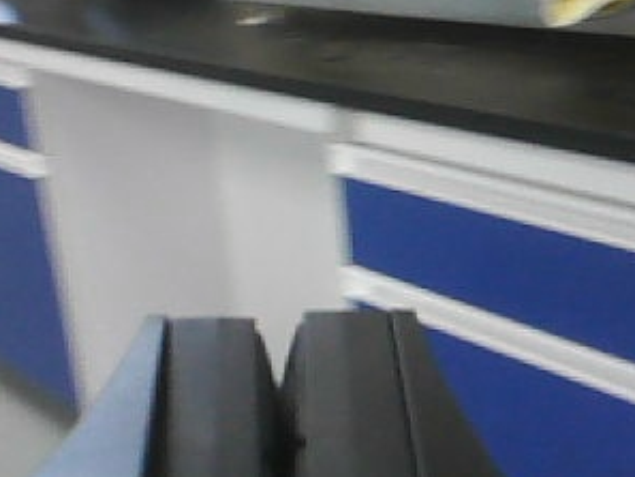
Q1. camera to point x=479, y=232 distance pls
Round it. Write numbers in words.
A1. ninety-nine centimetres

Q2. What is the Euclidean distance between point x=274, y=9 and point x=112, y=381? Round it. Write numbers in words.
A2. one hundred thirty-two centimetres

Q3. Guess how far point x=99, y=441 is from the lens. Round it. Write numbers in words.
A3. ten centimetres

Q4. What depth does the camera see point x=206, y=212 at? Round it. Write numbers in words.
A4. one hundred eighty-five centimetres

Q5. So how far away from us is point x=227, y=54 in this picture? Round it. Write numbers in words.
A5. one hundred twenty-one centimetres

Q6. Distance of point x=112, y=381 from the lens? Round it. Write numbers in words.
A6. eleven centimetres

